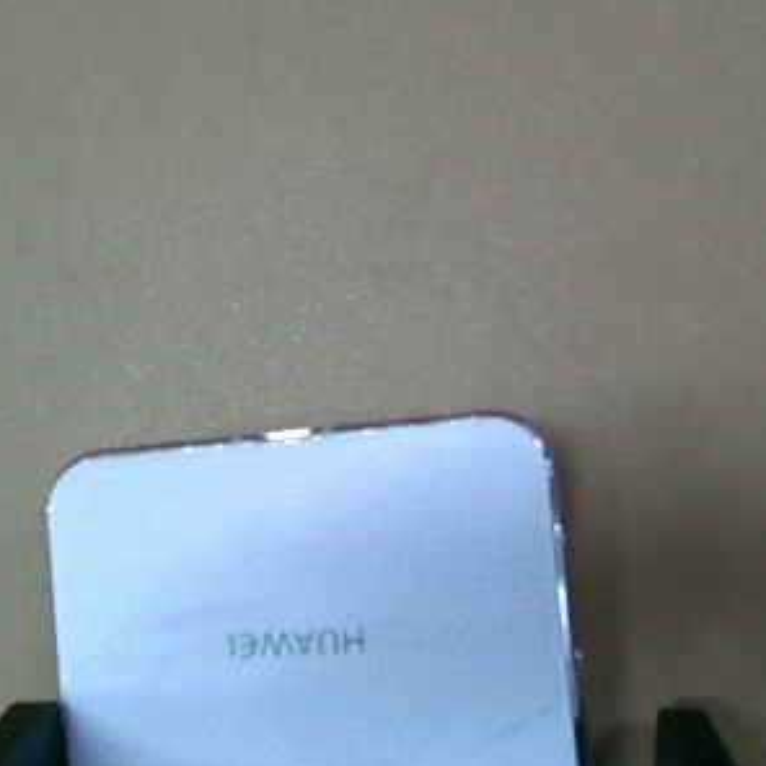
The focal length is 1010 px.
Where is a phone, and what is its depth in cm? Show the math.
Pixel: (317, 648)
Endpoints: (67, 740), (575, 696)
Apparent size = sqrt((575 - 67)^2 + (740 - 696)^2) = 510 px
Physical size ≈ 7.3 cm
Depth = focal length * physical size / apparent size = 1010 * 7.3 / 510 = 14.5 cm
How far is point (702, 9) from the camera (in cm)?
15.7
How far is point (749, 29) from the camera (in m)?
0.156
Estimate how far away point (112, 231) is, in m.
0.165
